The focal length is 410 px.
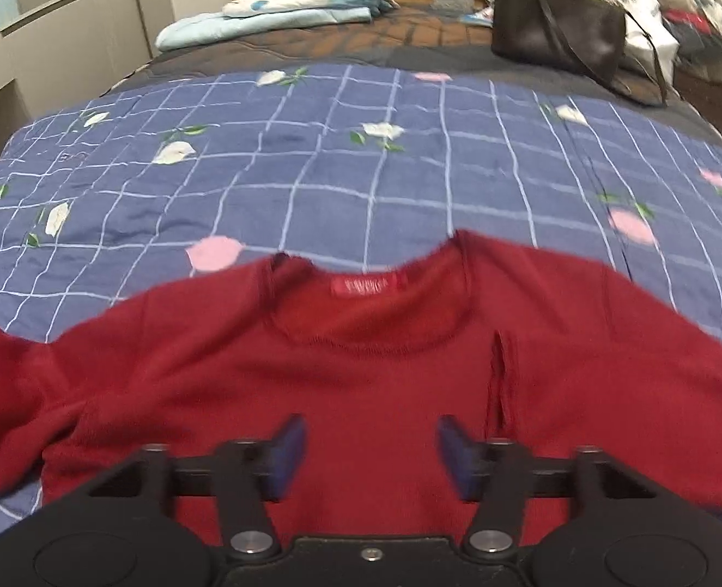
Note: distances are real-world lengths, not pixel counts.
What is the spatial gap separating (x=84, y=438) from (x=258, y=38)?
42.09 inches

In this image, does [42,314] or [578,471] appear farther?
[42,314]

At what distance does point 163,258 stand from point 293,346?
0.168 metres

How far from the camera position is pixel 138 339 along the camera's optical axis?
10.44 inches

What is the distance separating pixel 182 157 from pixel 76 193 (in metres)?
0.151

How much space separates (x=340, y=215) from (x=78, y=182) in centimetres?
36.8

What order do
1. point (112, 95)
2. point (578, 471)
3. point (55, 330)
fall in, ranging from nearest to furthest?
1. point (578, 471)
2. point (55, 330)
3. point (112, 95)

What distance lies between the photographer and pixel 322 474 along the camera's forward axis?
20.4 cm

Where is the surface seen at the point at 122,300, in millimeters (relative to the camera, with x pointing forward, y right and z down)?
(306, -203, 2)

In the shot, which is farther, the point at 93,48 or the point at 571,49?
the point at 93,48

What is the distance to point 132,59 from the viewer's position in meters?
1.373

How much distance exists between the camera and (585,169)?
386 mm

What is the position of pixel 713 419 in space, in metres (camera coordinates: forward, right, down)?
(0.189, 0.239, 0.080)

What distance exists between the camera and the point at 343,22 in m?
0.949

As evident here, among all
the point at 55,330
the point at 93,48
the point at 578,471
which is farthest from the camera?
the point at 93,48

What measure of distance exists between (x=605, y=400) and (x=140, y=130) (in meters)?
0.619

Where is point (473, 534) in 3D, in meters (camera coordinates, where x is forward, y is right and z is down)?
(0.055, 0.018, 0.038)

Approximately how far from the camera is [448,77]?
0.530 metres

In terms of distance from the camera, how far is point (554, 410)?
0.708 feet

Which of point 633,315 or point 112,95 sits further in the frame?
point 112,95

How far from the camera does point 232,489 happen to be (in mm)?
69

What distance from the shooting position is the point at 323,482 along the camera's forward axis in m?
0.202

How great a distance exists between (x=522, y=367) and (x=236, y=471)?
0.200 meters
